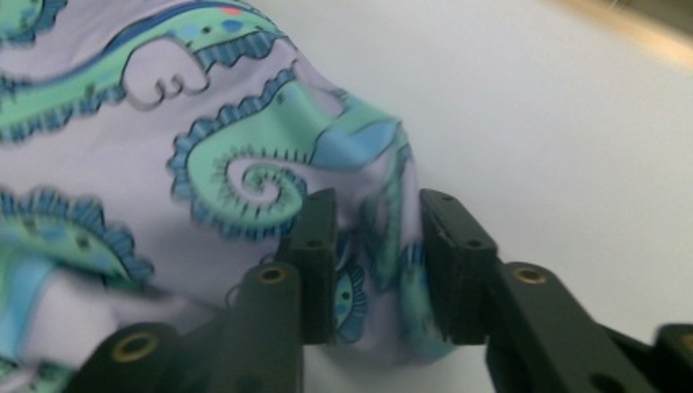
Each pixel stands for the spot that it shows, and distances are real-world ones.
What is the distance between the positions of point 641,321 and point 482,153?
102 mm

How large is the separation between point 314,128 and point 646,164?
207 millimetres

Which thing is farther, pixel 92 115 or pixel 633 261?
pixel 633 261

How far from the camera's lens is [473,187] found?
0.180 metres

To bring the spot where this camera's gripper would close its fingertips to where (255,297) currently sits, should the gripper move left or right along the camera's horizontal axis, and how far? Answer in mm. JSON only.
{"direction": "left", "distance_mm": 25}

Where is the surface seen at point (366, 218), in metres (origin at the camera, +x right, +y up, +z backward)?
(0.006, -0.006, -0.097)

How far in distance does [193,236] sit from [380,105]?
138mm

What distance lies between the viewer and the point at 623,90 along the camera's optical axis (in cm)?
24.2

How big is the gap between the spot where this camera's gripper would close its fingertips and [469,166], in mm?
98

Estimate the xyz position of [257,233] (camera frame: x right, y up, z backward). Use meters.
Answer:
(-0.026, -0.011, -0.104)

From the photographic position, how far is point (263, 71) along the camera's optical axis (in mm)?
123

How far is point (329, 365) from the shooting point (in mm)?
126

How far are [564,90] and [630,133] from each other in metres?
0.047

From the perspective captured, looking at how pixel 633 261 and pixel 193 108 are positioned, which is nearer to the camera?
pixel 193 108

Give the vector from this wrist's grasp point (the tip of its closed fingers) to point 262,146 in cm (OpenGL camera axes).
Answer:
(-3.5, 2.4, -0.1)

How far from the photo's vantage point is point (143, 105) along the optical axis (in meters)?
0.122

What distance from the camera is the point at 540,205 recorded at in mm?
179

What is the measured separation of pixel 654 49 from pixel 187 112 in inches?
15.69

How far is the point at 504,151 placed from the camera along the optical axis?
197 mm

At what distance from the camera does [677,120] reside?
23.0cm

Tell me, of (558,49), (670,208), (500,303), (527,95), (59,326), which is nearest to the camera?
(500,303)

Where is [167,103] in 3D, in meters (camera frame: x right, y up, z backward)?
(-0.061, 0.032, -0.121)

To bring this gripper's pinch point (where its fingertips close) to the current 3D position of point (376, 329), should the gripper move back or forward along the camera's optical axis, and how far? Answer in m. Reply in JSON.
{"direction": "back", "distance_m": 0.020}

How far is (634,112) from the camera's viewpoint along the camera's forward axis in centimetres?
23.0

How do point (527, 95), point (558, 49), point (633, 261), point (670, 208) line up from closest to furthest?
point (633, 261)
point (670, 208)
point (527, 95)
point (558, 49)

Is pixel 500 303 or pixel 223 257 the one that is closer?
pixel 500 303

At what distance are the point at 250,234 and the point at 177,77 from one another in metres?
0.064
